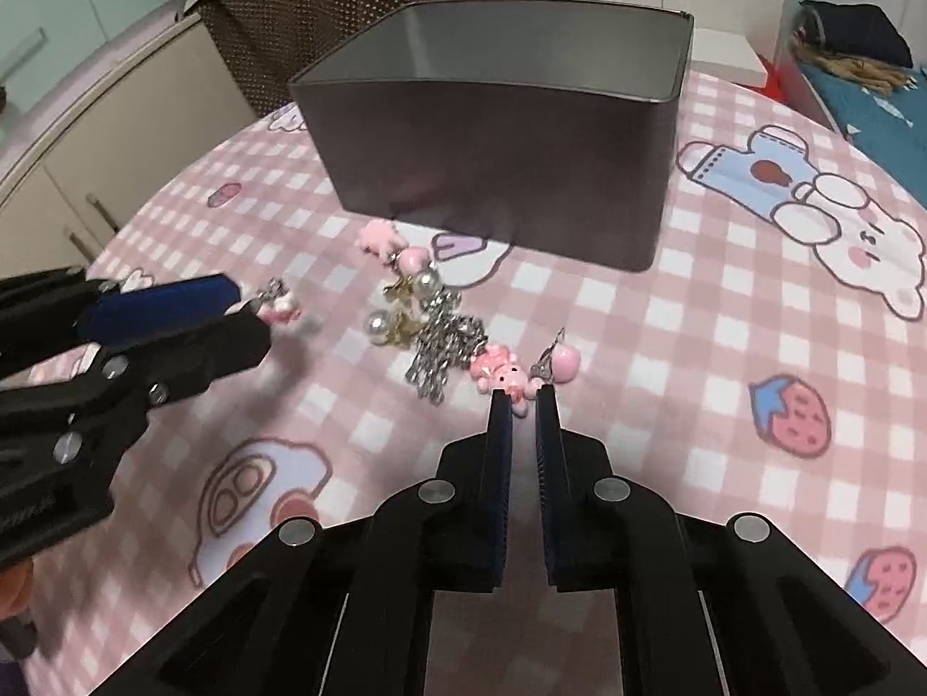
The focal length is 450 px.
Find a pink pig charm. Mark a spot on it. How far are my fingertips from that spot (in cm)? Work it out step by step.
Where the fingertips would meet: pixel (521, 423), depth ≈ 12.9 cm
Pink pig charm: pixel (496, 367), depth ≈ 13.7 cm
Forward = object depth - fingertip depth = 13.7 - 12.9 = 0.8 cm
Right of the fingertips ≈ -0.8 cm
Down from the fingertips ≈ -1.6 cm
Straight-line distance = sqrt(forward^2 + right^2 + down^2) = sqrt(0.8^2 + (-0.8)^2 + (-1.6)^2) = 2.0 cm
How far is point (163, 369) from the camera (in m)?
0.084
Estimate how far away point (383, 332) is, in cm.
15.0
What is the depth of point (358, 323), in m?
0.156
